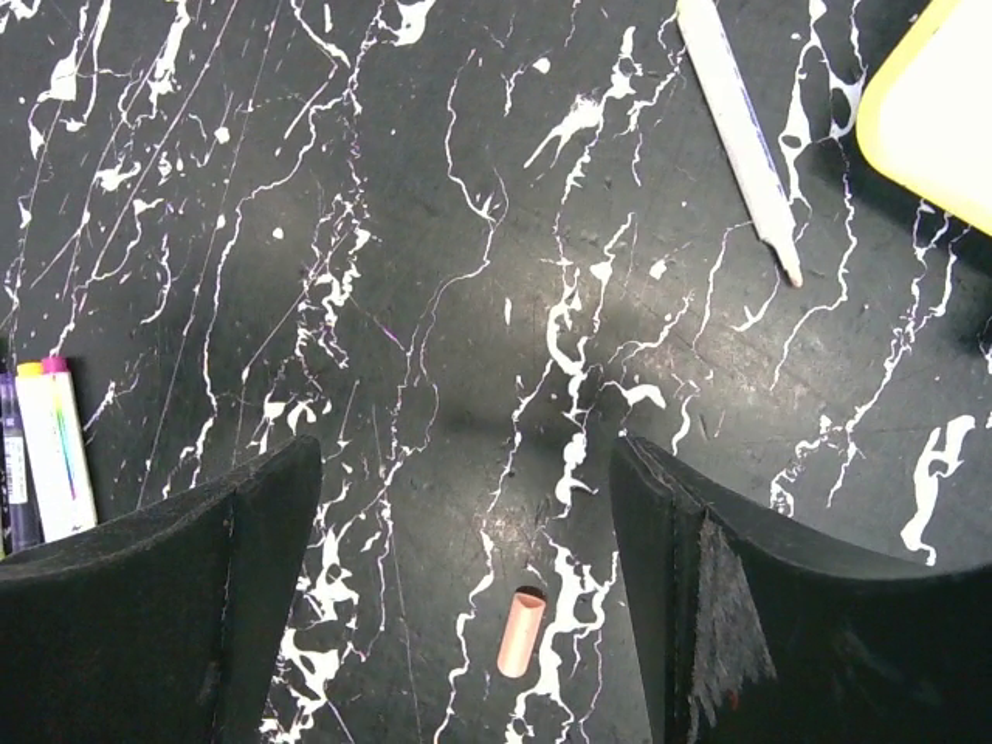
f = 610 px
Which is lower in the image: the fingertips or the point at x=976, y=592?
the point at x=976, y=592
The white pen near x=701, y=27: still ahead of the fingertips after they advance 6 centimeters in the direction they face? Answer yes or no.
yes
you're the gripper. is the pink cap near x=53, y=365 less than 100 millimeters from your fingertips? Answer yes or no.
no
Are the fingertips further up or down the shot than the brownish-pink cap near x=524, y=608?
up
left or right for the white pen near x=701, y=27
right
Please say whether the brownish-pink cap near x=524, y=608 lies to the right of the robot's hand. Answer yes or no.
yes
